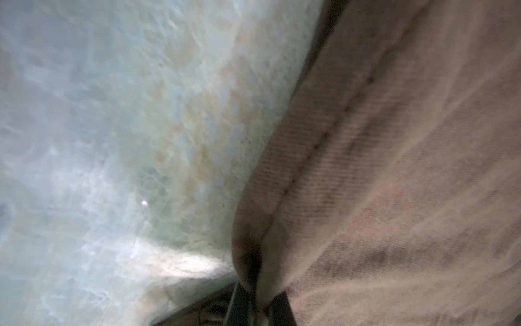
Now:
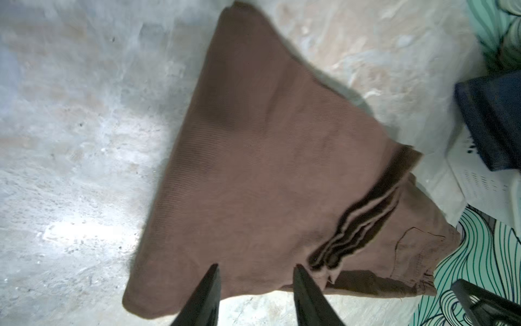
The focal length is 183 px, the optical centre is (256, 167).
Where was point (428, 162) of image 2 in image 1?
out of view
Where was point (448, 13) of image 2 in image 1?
out of view
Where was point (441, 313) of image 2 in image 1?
out of view
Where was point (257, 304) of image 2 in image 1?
out of view
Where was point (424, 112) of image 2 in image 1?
out of view
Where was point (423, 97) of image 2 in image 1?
out of view
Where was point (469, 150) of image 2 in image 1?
out of view
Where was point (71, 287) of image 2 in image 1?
out of view
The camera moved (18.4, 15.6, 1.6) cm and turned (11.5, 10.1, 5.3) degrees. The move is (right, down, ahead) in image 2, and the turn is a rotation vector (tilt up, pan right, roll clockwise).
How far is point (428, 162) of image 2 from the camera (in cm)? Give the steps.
Same point in image 1: out of view, so can't triangulate
Estimated depth ≈ 37.1 cm
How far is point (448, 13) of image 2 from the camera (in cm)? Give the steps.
Same point in image 1: out of view, so can't triangulate
Estimated depth ≈ 27.9 cm
